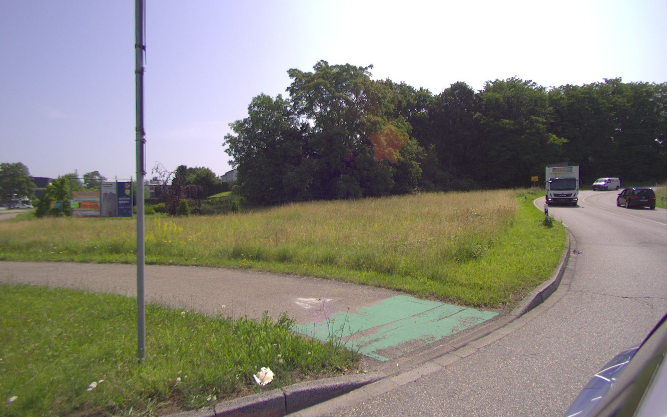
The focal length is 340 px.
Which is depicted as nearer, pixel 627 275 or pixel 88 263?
pixel 627 275

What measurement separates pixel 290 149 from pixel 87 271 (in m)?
39.8

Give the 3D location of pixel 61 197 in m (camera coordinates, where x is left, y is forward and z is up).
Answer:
(31.01, 39.98, 0.81)

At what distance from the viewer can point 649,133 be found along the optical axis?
67839mm

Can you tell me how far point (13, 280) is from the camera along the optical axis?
6.43 m

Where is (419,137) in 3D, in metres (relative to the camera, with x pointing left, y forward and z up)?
(-17.94, 68.33, 12.88)

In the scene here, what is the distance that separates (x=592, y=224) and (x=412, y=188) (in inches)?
1632

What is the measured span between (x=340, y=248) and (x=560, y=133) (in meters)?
81.0

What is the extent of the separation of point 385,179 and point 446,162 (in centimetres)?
3033

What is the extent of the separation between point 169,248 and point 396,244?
6.52 meters

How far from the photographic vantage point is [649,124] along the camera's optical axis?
6981 centimetres

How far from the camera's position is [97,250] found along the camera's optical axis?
10305 millimetres

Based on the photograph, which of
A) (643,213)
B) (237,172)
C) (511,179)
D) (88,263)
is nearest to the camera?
(88,263)

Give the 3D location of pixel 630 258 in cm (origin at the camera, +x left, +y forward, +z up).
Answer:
(-726, 832, -125)

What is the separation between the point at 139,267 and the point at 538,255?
934 cm

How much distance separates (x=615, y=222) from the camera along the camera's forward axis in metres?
16.7

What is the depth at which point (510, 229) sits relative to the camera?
12831 mm

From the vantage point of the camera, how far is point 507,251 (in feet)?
28.9

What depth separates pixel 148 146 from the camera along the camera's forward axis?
2.95 metres

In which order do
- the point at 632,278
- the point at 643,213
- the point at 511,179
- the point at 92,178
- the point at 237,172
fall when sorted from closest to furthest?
the point at 632,278 < the point at 643,213 < the point at 92,178 < the point at 237,172 < the point at 511,179

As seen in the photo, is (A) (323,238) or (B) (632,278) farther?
(A) (323,238)

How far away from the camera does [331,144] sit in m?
44.6

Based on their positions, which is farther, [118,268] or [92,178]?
[92,178]
